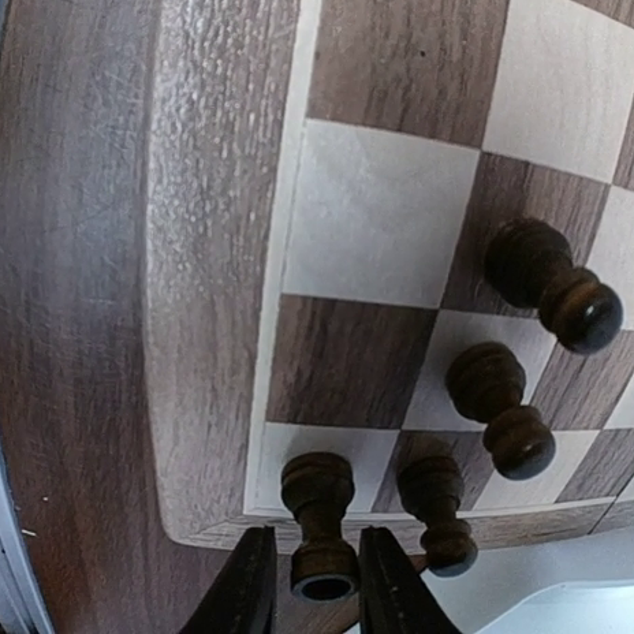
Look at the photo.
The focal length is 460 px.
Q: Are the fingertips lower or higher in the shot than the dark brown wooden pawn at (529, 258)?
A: lower
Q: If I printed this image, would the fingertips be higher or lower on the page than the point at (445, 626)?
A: higher
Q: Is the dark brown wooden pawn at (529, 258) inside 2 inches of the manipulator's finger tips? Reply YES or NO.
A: NO
